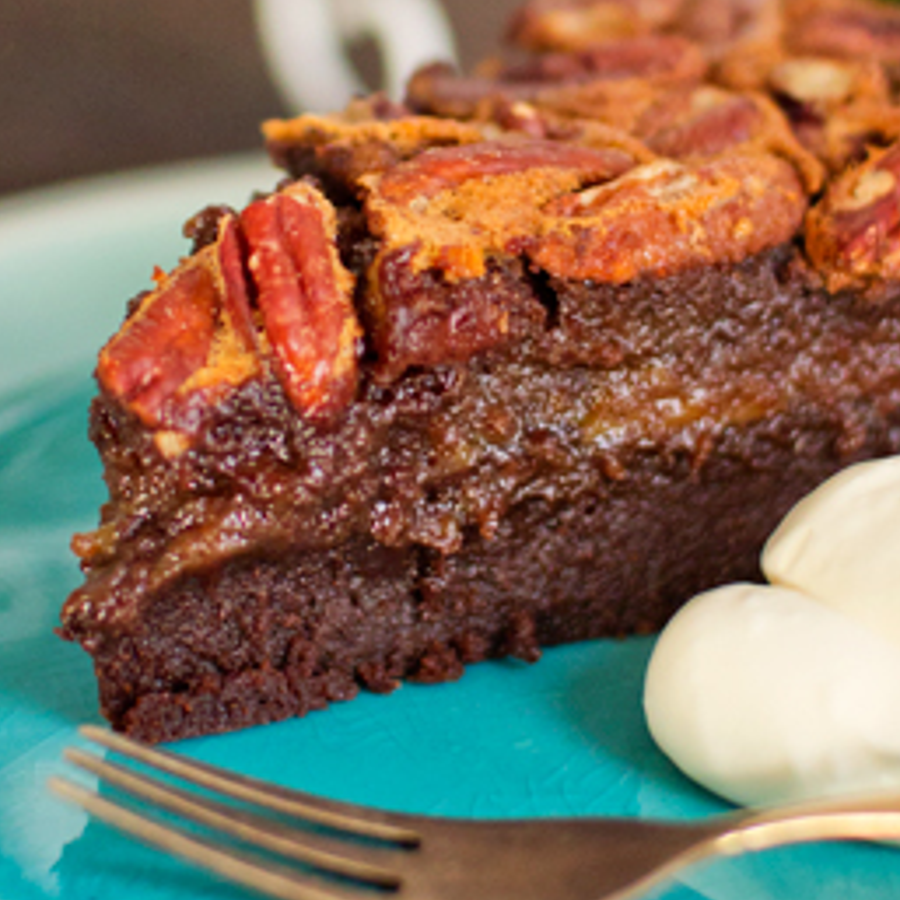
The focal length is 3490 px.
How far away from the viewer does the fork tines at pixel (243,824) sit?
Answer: 28.8 centimeters
